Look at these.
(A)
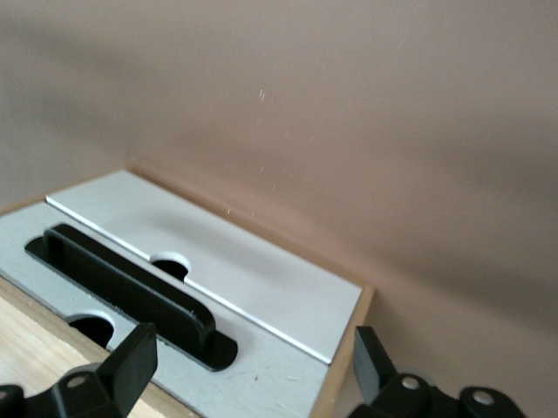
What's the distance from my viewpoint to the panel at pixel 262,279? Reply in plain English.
0.306 m.
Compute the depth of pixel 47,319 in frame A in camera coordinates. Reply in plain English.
Approximately 0.235 m.
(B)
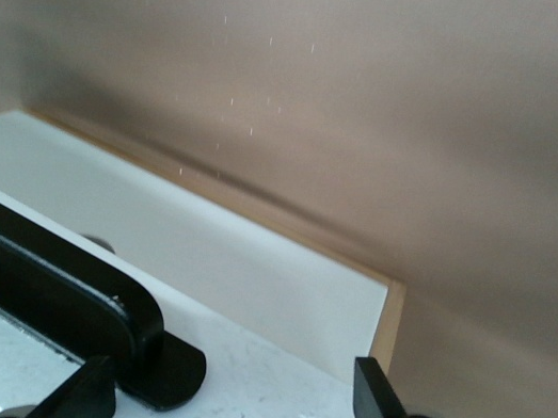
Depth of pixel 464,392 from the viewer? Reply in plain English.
0.295 m.
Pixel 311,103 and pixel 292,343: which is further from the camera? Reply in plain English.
Pixel 311,103, by depth.
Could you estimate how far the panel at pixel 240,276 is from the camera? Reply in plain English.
About 0.236 m.
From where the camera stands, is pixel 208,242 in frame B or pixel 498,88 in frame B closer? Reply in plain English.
Pixel 498,88 in frame B is nearer.
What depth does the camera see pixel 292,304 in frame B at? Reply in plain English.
That's 0.228 m.
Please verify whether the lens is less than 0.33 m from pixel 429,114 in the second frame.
yep
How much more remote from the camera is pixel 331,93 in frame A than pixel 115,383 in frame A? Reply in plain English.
Something like 0.170 m.
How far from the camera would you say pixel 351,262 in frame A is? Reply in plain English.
About 0.340 m.
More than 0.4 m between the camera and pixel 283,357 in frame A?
nope
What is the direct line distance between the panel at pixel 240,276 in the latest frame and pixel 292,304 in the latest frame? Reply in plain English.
Estimated: 0.033 m.
